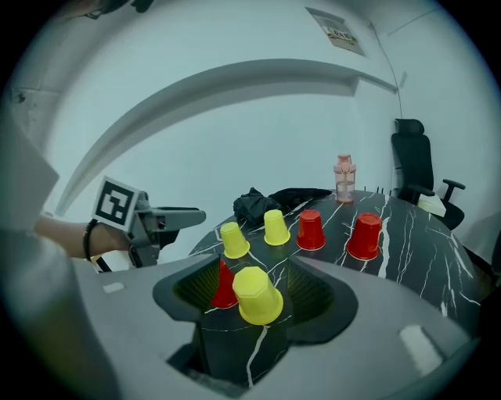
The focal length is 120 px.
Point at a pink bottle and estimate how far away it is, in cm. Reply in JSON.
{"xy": [345, 169], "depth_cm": 33.4}
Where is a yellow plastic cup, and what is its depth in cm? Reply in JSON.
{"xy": [277, 235], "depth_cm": 28.9}
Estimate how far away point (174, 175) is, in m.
0.686
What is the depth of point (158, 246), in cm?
16.9
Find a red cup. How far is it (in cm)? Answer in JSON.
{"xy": [310, 235], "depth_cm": 23.9}
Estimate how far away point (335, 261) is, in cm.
19.1
